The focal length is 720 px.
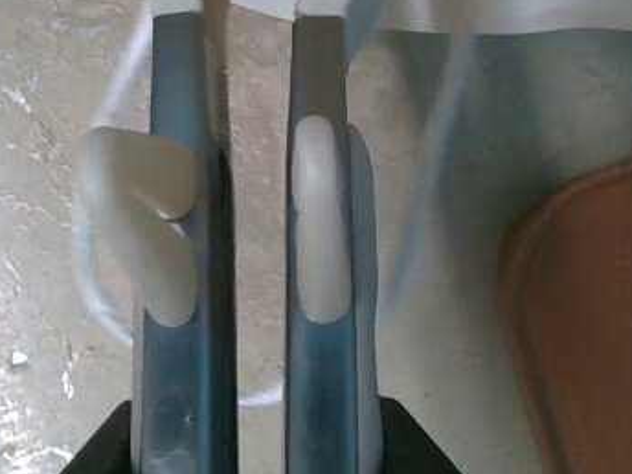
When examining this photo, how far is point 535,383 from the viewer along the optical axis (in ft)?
0.69

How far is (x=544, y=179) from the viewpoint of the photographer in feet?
0.68

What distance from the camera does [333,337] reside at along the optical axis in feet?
0.26

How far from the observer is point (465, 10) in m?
0.20

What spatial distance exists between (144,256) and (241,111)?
12.1 centimetres

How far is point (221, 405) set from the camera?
0.08 meters

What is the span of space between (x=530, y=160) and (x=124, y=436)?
15.5 centimetres

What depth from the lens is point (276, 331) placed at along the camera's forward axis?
8.04 inches

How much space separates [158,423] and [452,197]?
141 millimetres

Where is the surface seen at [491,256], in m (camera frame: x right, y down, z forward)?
(0.048, 0.005, 0.207)

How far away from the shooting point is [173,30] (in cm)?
9.0

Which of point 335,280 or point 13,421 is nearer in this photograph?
point 335,280

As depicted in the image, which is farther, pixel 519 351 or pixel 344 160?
pixel 519 351

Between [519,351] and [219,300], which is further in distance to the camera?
[519,351]

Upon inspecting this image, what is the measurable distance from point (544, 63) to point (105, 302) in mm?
138

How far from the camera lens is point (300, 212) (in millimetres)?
80

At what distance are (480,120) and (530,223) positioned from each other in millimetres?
31

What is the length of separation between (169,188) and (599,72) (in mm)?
160

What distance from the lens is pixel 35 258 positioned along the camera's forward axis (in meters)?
0.19

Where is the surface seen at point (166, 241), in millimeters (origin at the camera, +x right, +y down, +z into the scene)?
(-17, 1, 80)

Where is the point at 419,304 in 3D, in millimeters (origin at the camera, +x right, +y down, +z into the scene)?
(29, 19, 207)
